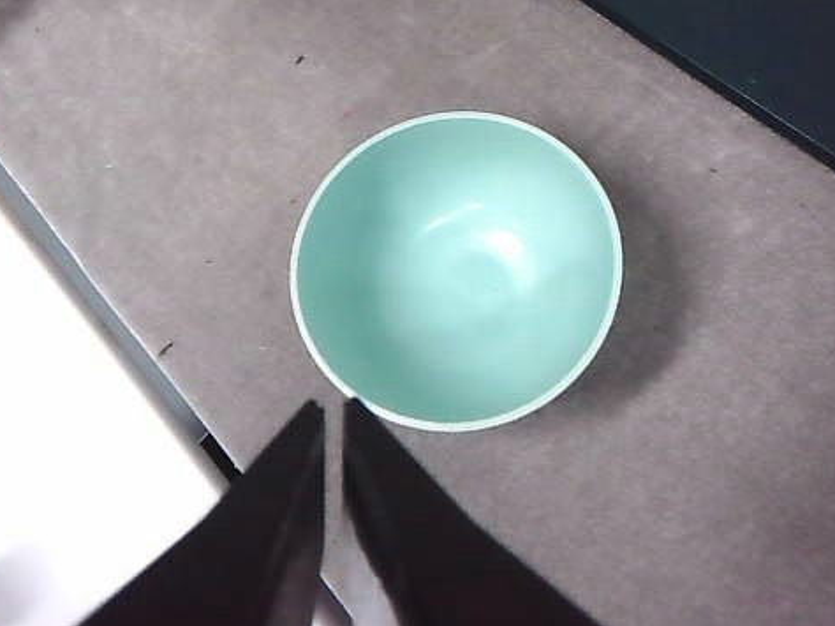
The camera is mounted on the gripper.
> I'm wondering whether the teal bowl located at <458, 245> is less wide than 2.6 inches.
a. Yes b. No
b.
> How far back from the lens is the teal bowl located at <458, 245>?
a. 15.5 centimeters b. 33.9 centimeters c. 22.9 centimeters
b.
